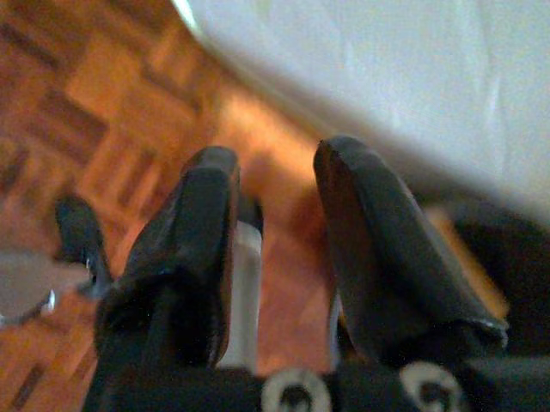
**Which is farther away in this picture, the point at (x=165, y=83) or the point at (x=526, y=148)?
A: the point at (x=526, y=148)
B: the point at (x=165, y=83)**
B

**Which is farther away in this picture, the point at (x=522, y=131) or the point at (x=131, y=129)?
A: the point at (x=131, y=129)
B: the point at (x=522, y=131)**
A

**What distance is the point at (x=263, y=169) from the camera at?
A: 1744 millimetres
B: 657 millimetres
C: 1070 millimetres**
B

**The point at (x=526, y=148) and the point at (x=263, y=169): distance?
A: 445 millimetres
B: 758 millimetres**
A

**How far apart are the point at (x=522, y=131) and the point at (x=278, y=330) in real space, point to point?
A: 558 millimetres
B: 179 millimetres
C: 316 millimetres**
A

**Tell me the distance from the camera to the point at (x=278, y=330).
A: 388 millimetres
B: 687 millimetres**
B

**Distance from the point at (x=165, y=83) to the point at (x=131, y=129)?
A: 58 millimetres
B: 18 millimetres
C: 104 millimetres
D: 33 millimetres**
C

**Would you say the point at (x=70, y=123) sits under 300 millimetres away from the camera?
A: Yes
B: No**
B

